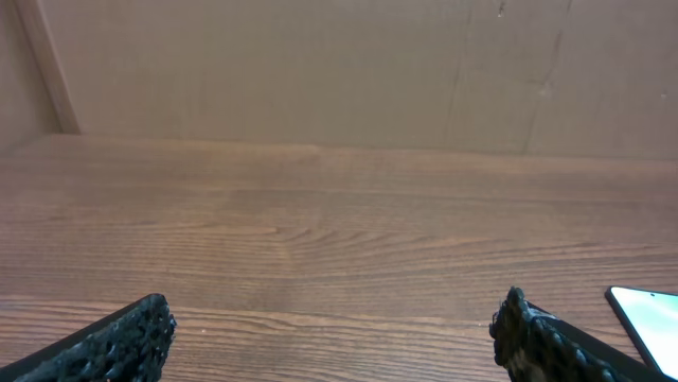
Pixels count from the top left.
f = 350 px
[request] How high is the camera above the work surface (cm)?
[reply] 24.6 centimeters
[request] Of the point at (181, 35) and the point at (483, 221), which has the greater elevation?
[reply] the point at (181, 35)
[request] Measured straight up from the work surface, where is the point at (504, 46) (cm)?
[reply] 17.5 centimeters
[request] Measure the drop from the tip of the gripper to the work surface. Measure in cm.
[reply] 16.8 centimeters
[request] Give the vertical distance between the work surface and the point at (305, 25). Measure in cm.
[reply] 19.6 centimeters
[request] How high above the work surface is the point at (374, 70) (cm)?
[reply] 13.1 centimeters
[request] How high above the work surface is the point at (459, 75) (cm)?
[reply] 12.8 centimeters
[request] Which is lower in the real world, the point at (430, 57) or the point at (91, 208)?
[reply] the point at (91, 208)
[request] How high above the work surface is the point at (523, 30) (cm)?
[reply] 19.9 centimeters
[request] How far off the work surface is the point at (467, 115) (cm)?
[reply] 6.2 centimeters
